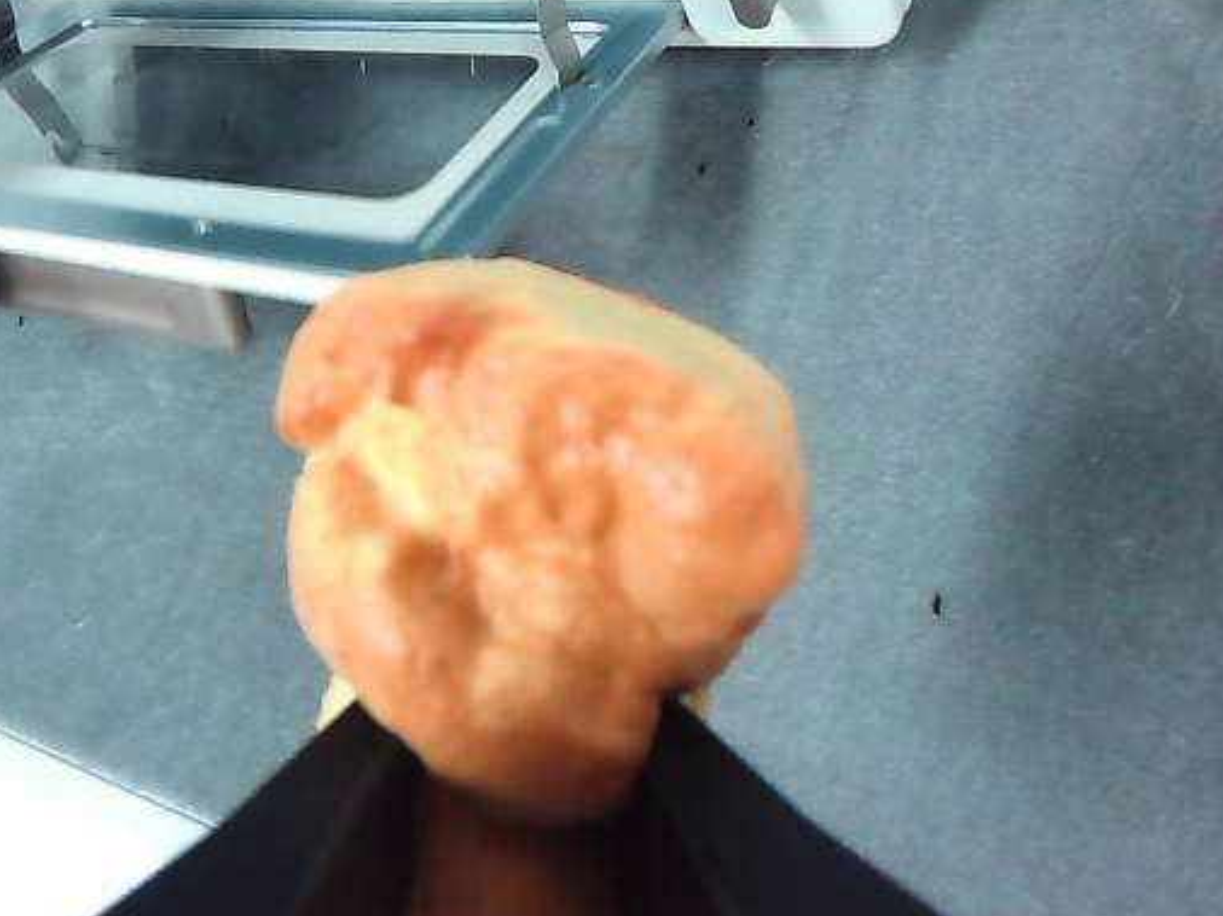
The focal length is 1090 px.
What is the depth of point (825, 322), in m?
0.335
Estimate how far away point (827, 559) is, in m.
0.313
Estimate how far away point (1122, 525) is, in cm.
28.6
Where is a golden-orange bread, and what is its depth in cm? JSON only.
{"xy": [549, 511], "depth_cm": 9.0}
